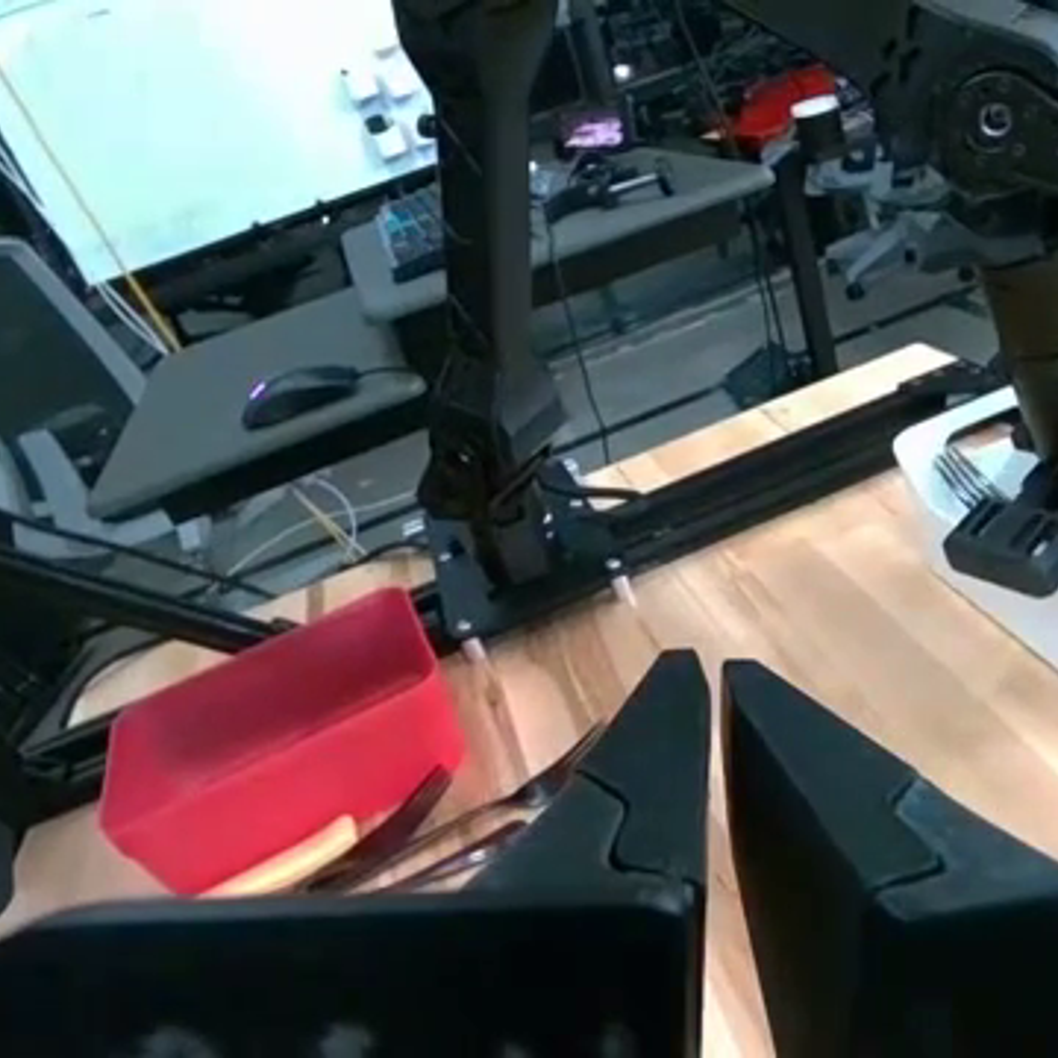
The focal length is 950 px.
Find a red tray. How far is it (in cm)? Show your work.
Pixel: (351, 745)
Endpoints: (105, 826), (440, 675)
Size in the image = sqrt((440 - 105)^2 + (826 - 675)^2) = 367 px
Real size: about 18.3 cm
Distance from the camera = focal length * real size / size in the image = 950 * 18.3 / 367 = 47.4 cm
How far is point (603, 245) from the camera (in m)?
0.994
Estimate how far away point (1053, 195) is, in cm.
36.0
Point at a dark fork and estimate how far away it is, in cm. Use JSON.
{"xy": [462, 821], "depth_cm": 50.3}
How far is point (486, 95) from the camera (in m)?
0.457
